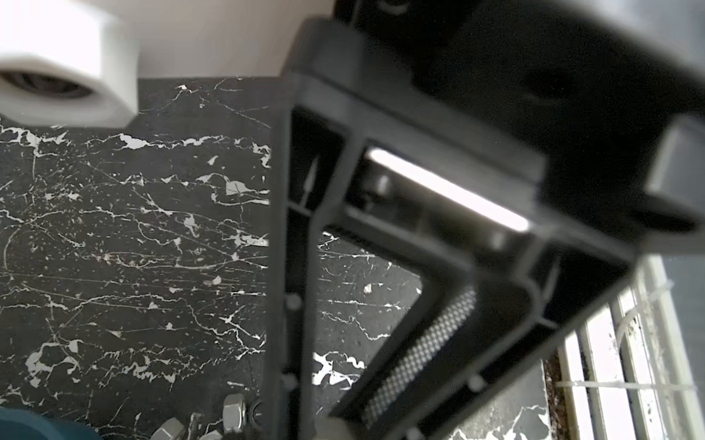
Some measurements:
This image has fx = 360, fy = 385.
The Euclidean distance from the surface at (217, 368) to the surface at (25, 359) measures six inches.
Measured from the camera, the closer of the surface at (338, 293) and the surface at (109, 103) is the surface at (109, 103).
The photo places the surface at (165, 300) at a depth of eleven inches.
